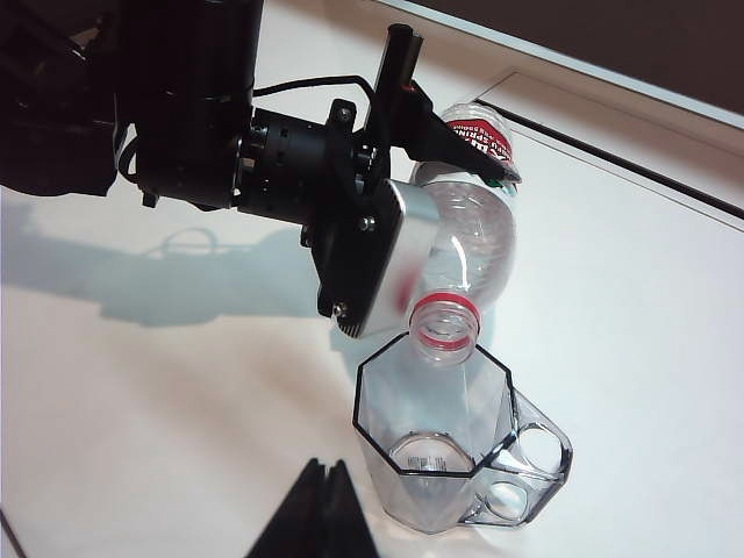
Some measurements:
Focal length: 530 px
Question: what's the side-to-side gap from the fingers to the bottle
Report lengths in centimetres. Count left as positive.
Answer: -5.0

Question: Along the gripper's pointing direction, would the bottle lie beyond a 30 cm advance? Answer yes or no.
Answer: No.

